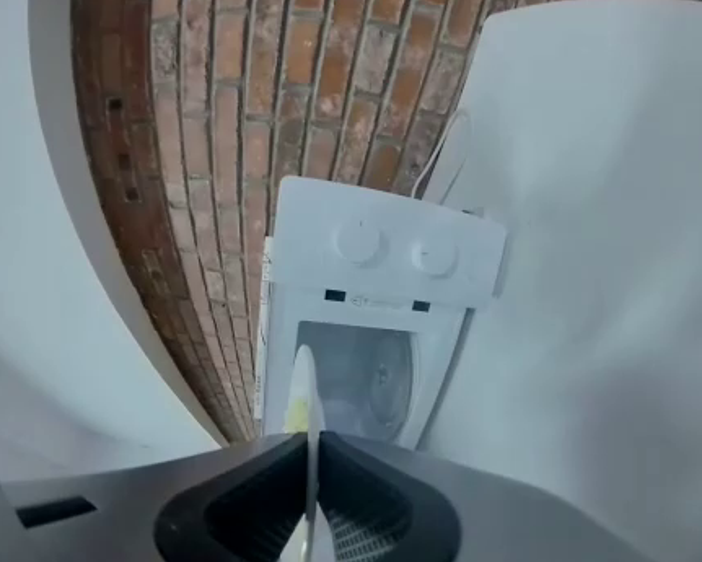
depth to the spot at <352, 409> - 539 mm.
the spot at <316, 264> depth from viewpoint - 228 mm.
pixel of the microwave - <378, 326>
